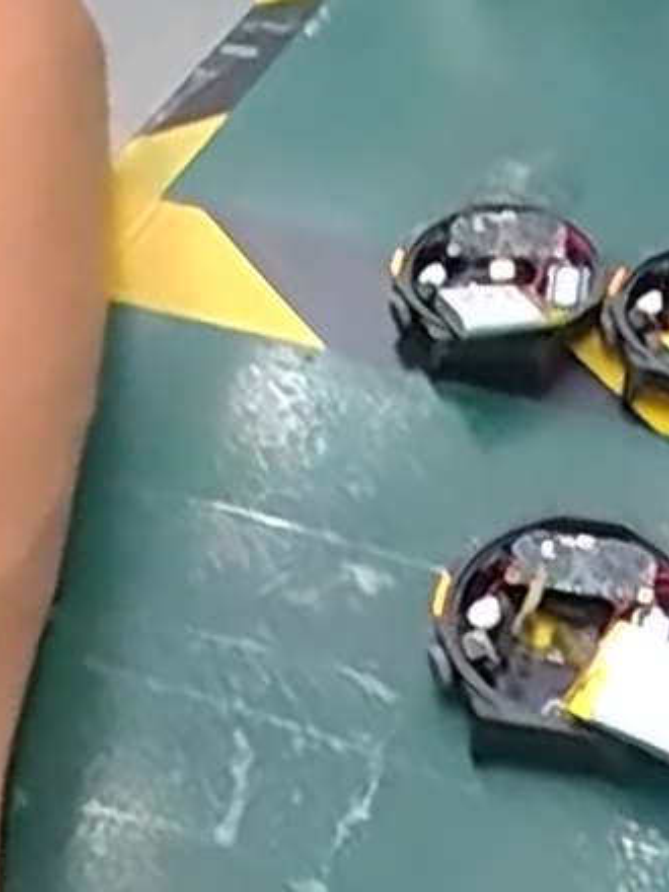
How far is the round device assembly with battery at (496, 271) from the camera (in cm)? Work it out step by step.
Opposite edges: (390, 281), (600, 257)
True size ~ 5.0 cm
Size in pixels = sqrt((600 - 390)**2 + (281 - 257)**2) = 211 px
Focal length ~ 1420 px
Depth = focal length * true size / size in pixels = 1420 * 5.0 / 211 = 33.6 cm
